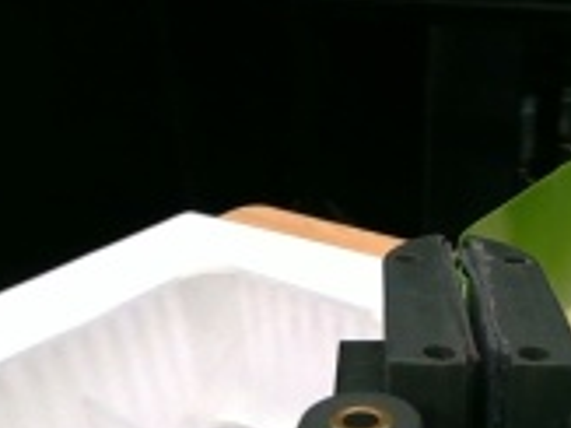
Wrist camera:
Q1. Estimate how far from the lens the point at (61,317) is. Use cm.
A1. It's 57.5 cm away.

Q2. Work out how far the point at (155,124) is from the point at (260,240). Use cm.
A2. Around 86.5 cm.

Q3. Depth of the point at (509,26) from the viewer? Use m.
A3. 1.208 m or so.

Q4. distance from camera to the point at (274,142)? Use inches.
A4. 64.4 in, roughly.

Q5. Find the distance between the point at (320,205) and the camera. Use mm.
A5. About 1679 mm from the camera.

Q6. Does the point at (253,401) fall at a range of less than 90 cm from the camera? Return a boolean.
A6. true

